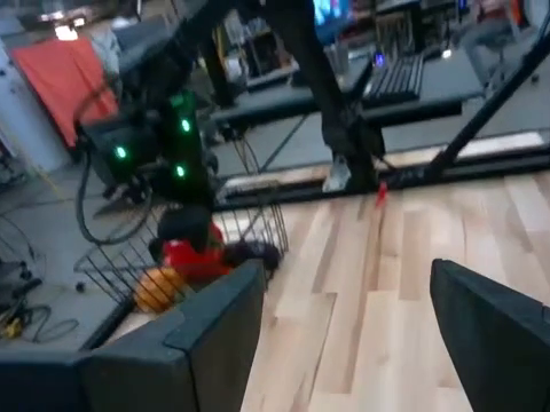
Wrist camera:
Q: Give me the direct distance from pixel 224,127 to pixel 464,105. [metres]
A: 0.722
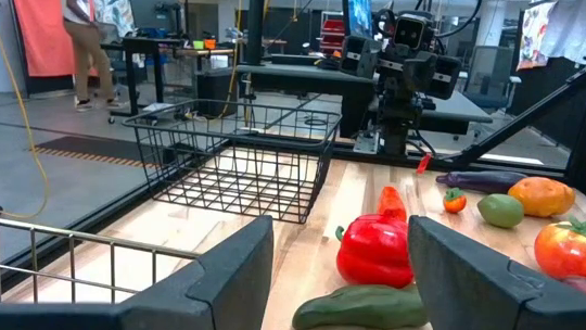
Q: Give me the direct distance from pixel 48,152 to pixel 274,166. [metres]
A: 3.466
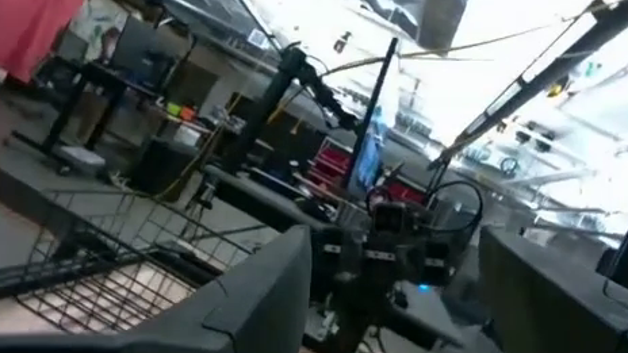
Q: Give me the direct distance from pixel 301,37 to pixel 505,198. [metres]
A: 2.865
